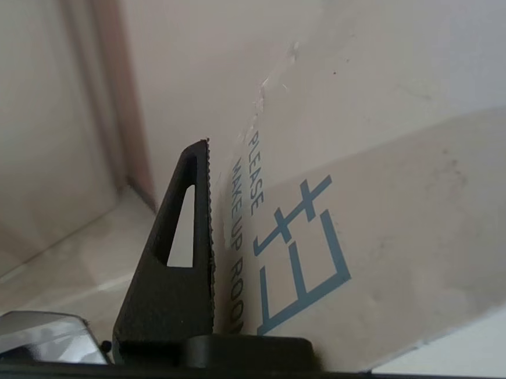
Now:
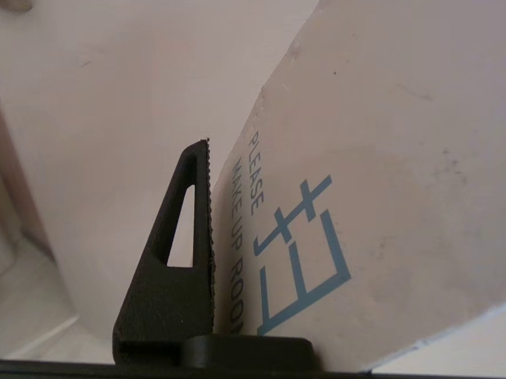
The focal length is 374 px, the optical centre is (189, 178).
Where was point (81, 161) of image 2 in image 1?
[191, 68]
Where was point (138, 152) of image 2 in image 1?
[249, 43]
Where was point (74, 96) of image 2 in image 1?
out of view
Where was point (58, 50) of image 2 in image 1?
out of view
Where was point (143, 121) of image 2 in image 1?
[259, 2]
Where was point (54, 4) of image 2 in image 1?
out of view
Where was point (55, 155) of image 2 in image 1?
[168, 66]
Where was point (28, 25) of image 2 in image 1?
out of view
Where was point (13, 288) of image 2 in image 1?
[114, 227]
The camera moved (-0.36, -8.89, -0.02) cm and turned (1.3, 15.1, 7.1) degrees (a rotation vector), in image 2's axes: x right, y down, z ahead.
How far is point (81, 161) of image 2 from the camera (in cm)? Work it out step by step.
Same point in image 1: (191, 68)
Lens distortion: small
With the camera's turn undone = (191, 68) rotated by (-1.3, -15.1, -7.1) degrees = (77, 80)
Disparity in y = 80 − 161 = -81 px
Pixels from centre = 80 − 178 = -98 px
Depth = (focal length × move down − pixels from centre × move ahead) ÷ disparity = (374 × (-8.89) − (-98) × (-0.02)) ÷ (-81) = (-3324.86 − 1.96) ÷ (-81) = -3326.82 ÷ (-81) = 41.1 cm
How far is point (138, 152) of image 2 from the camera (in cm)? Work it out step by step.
Same point in image 1: (249, 43)
Lens distortion: small
With the camera's turn undone = (249, 43) rotated by (-1.3, -15.1, -7.1) degrees = (133, 53)
Disparity in y = 53 − 152 = -99 px
Pixels from centre = 53 − 178 = -125 px
Depth = (focal length × move down − pixels from centre × move ahead) ÷ disparity = (374 × (-8.89) − (-125) × (-0.02)) ÷ (-99) = (-3324.86 − 2.5) ÷ (-99) = -3327.36 ÷ (-99) = 33.6 cm
